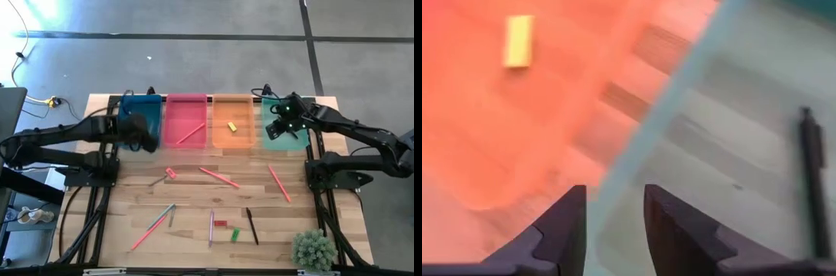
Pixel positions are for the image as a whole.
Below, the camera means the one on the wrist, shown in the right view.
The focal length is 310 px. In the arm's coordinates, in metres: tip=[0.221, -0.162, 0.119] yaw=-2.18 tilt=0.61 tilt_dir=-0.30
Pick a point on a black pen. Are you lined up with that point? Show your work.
Black pen: pixel (812, 178)
Spot straight below the gripper: (640, 206)
Offset right in the picture ≈ 0.118 m
Offset up in the picture ≈ 0.019 m
Picture right, in the arm's axes = (cos(yaw), sin(yaw)) = (cos(-2.18), sin(-2.18)) = (-0.572, -0.820)
Picture up, in the arm's axes = (-sin(yaw), cos(yaw)) = (0.820, -0.572)
Move = offset right * picture right + offset up * picture up = 0.118 * (-0.572, -0.820) + 0.019 * (0.820, -0.572) = (-0.052, -0.108) m
New position = tip + move = (0.221, -0.162) + (-0.052, -0.108) = (0.169, -0.270) m
Length of the move = sqrt((-0.052)^2 + (-0.108)^2) = 0.120 m
Lined up (within 0.02 m)? 0.120 >= 0.02, so no
